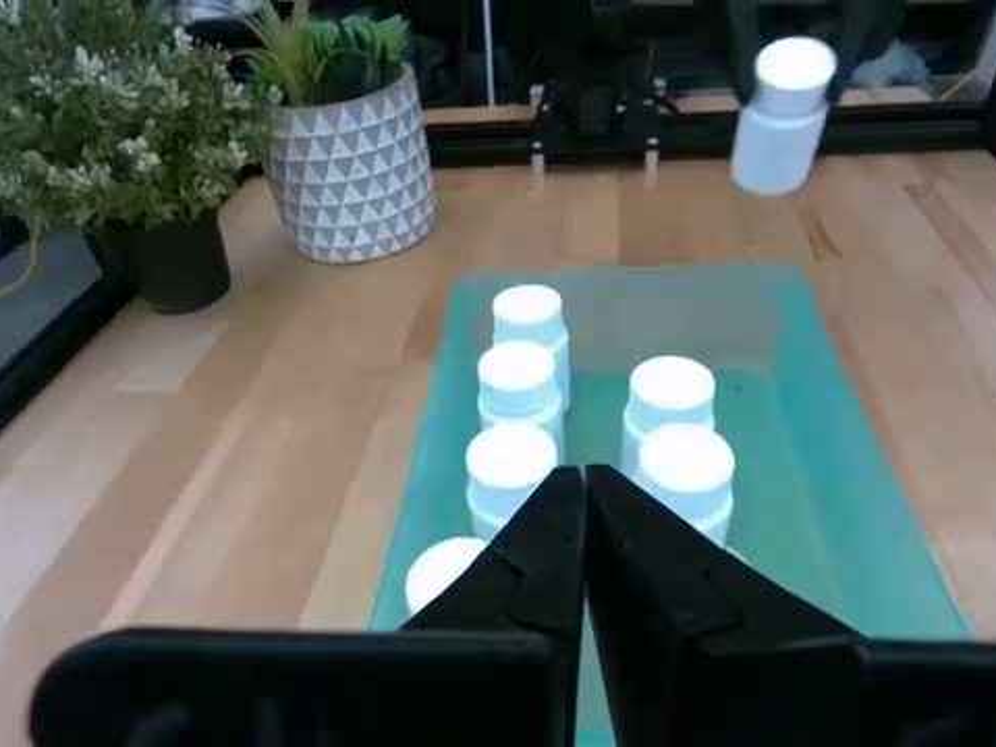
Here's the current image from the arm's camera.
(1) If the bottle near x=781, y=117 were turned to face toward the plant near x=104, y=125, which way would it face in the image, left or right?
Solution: Left.
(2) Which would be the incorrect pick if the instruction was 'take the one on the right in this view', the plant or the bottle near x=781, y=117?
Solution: The plant.
